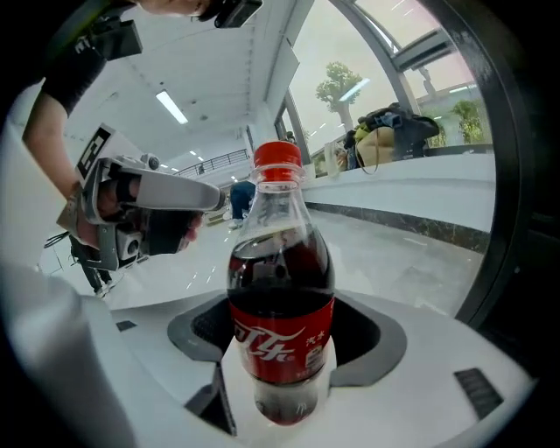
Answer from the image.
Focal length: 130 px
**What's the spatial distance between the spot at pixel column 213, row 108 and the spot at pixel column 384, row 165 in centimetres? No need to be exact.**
381 centimetres

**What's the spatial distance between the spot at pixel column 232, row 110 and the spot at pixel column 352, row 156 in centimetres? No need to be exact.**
360 centimetres

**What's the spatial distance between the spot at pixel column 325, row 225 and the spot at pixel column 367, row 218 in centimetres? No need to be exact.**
33 centimetres

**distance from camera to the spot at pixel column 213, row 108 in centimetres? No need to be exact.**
241 centimetres

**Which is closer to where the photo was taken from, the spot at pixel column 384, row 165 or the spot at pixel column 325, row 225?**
The spot at pixel column 384, row 165

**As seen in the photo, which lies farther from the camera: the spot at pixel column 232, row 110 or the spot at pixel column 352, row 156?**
The spot at pixel column 232, row 110

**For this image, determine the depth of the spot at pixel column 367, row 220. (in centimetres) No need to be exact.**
88 centimetres

